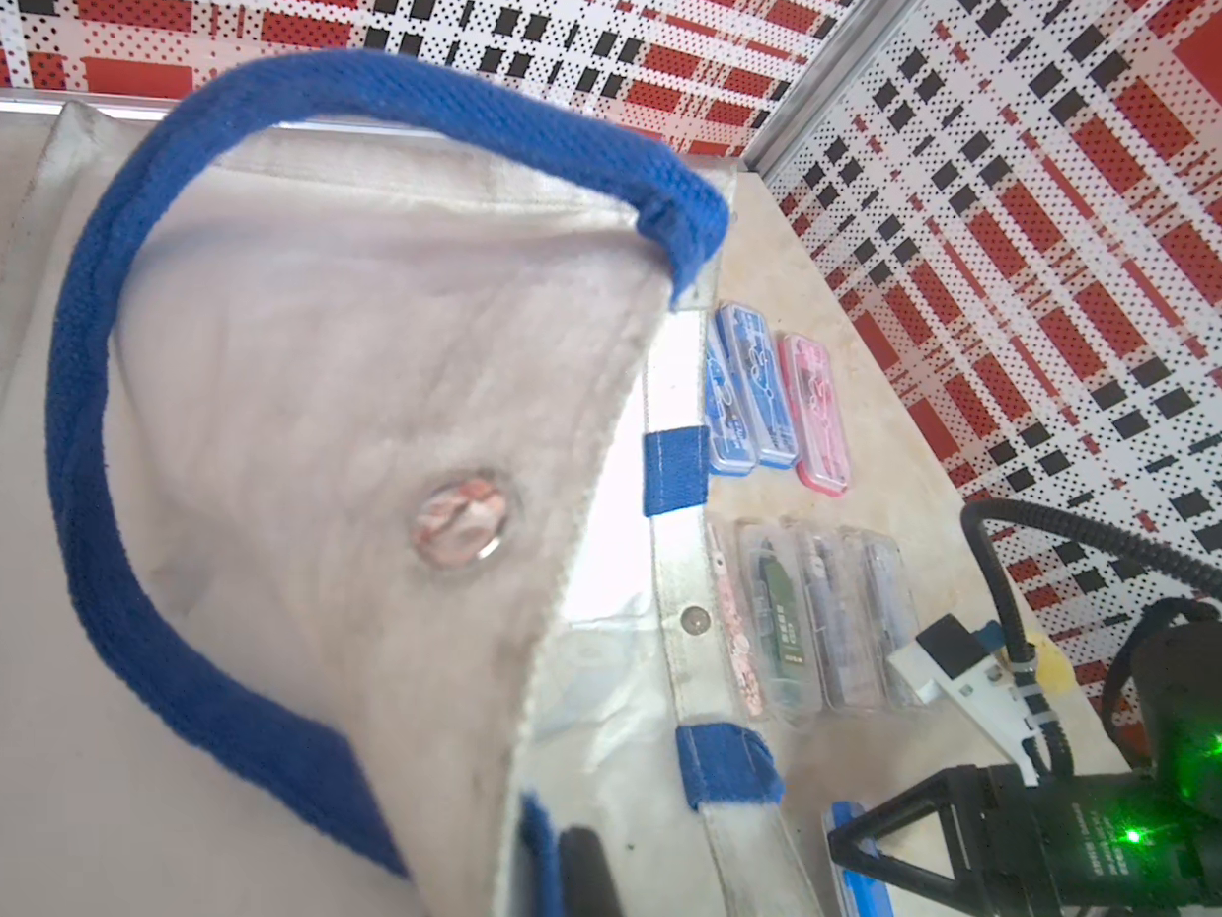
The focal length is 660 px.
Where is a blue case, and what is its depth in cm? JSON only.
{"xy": [742, 325], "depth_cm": 61.7}
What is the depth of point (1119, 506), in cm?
63.9
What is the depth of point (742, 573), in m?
0.49
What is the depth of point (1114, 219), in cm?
59.8
